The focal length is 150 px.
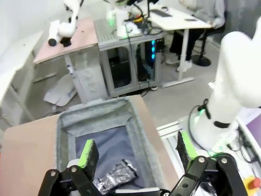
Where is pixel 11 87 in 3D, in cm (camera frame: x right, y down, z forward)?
(-118.0, -13.2, 112.5)

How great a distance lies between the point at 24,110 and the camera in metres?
1.325

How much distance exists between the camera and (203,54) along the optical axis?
7.749 ft

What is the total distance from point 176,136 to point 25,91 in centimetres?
232.5

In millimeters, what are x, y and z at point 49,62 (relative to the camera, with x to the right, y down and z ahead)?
(-1614, -753, 2579)

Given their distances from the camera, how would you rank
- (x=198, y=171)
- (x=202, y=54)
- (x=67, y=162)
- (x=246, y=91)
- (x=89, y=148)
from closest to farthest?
(x=198, y=171)
(x=89, y=148)
(x=246, y=91)
(x=67, y=162)
(x=202, y=54)

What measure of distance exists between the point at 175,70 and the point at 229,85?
1.843m

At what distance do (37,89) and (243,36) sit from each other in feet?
8.275

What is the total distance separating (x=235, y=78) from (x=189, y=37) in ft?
5.532

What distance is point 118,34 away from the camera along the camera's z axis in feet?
4.152

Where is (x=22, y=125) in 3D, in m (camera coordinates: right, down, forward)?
(-0.424, 0.098, 0.467)

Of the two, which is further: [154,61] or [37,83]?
[37,83]

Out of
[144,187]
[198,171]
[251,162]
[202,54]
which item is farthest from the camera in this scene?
[202,54]

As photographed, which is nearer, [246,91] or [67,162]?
[246,91]

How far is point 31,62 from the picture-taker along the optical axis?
227.2 cm

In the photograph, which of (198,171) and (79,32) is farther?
(79,32)

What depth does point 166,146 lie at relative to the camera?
53.2 centimetres

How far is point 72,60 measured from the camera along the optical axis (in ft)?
5.308

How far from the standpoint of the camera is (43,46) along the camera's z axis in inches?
50.65

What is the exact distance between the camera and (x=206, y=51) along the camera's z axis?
2470 mm

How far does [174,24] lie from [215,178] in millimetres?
1503

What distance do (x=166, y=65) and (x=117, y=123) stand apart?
1912mm

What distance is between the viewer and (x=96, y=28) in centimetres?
155.1
